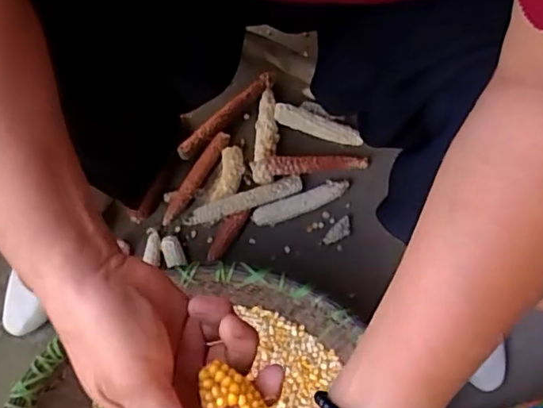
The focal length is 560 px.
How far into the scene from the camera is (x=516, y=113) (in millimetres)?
275

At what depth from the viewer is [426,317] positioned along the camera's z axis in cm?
27.2

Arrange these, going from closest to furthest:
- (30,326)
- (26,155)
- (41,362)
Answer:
(26,155)
(41,362)
(30,326)

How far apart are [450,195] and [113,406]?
20.0 cm

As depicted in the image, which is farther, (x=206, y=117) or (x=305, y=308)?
(x=206, y=117)

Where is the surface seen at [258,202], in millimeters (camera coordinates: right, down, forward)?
(-18, -2, 795)

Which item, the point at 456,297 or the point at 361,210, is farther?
the point at 361,210

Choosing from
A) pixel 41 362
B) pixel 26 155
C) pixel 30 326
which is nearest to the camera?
pixel 26 155

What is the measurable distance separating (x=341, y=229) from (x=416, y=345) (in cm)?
53.4

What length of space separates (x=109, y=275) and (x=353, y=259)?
554 mm

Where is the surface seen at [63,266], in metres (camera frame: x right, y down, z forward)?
(-0.101, 0.030, 0.277)

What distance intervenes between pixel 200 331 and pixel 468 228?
0.158 meters

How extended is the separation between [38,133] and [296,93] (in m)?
0.575

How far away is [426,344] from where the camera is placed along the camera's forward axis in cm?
26.7

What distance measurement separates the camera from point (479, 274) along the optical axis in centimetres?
26.9

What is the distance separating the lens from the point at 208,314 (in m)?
0.302

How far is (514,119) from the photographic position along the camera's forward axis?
27.5cm

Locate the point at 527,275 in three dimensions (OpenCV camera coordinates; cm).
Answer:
(12.5, 3.5, 26.5)

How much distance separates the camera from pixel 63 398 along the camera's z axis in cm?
71.2

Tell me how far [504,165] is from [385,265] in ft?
1.739

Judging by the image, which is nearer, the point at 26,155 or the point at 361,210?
the point at 26,155

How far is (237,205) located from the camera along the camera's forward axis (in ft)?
2.568

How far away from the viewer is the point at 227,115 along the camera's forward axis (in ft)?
2.771
